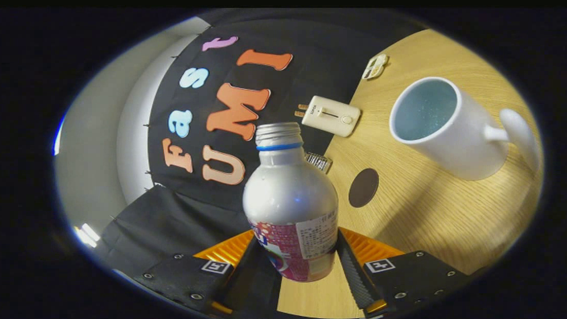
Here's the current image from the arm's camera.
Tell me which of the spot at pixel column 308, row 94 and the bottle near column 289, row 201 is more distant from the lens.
spot at pixel column 308, row 94
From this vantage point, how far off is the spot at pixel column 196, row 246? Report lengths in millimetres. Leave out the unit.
930
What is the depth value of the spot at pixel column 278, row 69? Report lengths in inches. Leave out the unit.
29.3
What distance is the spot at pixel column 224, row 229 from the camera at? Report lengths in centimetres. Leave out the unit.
115.2
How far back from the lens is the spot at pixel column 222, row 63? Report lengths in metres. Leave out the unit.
0.755
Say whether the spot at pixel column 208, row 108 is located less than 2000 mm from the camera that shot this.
Yep
